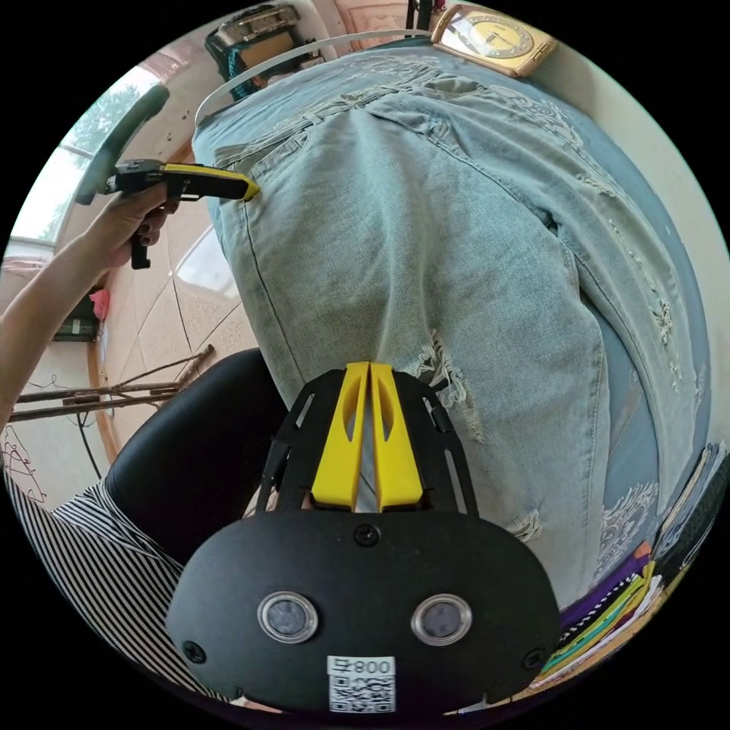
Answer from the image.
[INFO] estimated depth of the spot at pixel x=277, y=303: 9 inches
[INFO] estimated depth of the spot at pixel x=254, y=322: 9 inches
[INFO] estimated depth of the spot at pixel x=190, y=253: 42 inches
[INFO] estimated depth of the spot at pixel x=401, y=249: 8 inches
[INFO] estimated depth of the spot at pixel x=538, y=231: 6 inches
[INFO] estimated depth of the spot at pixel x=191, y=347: 42 inches
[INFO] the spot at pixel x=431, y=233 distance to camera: 8 inches
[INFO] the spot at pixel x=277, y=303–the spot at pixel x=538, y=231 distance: 12 inches
